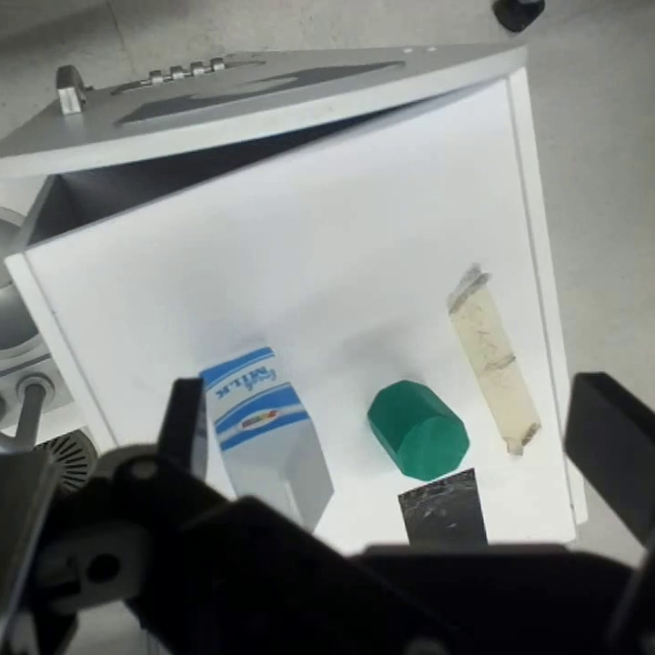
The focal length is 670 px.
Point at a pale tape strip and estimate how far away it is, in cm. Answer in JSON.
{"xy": [496, 363], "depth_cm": 37.9}
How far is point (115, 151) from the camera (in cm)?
26.0
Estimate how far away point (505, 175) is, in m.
0.336
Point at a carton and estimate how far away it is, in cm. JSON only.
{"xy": [270, 438], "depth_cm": 26.9}
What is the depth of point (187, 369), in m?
0.338
